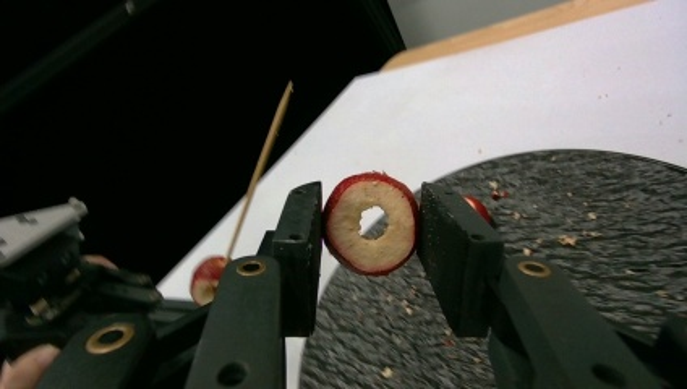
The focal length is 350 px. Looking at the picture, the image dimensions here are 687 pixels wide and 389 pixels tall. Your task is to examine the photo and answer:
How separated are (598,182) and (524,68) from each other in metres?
0.19

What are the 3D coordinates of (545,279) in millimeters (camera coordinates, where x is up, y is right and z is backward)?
(-16, 38, -66)

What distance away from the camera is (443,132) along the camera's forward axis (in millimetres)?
327

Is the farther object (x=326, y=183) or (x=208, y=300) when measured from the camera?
(x=326, y=183)

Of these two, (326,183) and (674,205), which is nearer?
(674,205)

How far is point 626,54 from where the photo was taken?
0.25m

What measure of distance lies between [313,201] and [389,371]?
124 mm

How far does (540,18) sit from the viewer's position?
0.38m

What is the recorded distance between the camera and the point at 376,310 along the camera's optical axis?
0.21 metres

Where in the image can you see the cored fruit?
(371, 222)

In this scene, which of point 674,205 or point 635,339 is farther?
point 674,205

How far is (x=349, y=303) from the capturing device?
218 millimetres

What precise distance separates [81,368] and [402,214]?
0.08 m

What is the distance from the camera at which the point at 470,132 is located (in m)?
0.30

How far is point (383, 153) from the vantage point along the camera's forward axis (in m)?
0.37

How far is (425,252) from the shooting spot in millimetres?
102

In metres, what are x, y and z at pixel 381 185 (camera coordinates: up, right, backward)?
(0.002, 0.012, -0.105)

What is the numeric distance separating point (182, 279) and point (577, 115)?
452mm
